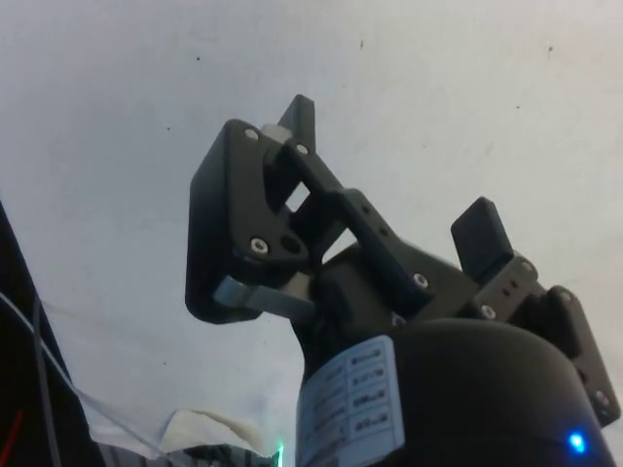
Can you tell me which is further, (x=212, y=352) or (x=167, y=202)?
(x=212, y=352)

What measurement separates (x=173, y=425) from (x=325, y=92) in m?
0.543

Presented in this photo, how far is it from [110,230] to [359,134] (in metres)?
0.254

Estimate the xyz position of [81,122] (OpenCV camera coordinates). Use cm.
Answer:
(-18.1, -9.5, 46.5)

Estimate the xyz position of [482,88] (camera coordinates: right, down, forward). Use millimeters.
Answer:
(120, -111, 422)

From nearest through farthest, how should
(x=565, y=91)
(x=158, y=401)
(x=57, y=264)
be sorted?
(x=565, y=91), (x=57, y=264), (x=158, y=401)

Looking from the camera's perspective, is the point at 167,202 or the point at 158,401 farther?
the point at 158,401

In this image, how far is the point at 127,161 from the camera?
491mm

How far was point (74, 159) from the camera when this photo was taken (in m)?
0.493

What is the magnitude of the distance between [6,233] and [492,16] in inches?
18.29

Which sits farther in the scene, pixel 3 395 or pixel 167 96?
pixel 3 395

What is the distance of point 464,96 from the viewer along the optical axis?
1.405 ft

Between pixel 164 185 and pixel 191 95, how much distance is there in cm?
9.6

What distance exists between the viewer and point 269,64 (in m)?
0.419

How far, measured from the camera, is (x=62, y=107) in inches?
17.97

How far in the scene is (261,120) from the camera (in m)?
0.452

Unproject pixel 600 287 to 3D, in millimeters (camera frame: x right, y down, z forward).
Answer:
(273, 41, 569)

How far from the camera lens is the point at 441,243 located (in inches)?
21.19

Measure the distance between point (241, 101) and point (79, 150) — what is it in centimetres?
14.7

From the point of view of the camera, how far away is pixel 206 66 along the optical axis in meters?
0.423

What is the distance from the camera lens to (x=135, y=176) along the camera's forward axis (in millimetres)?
503

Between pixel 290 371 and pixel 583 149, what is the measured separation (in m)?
0.412

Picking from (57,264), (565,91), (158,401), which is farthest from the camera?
(158,401)
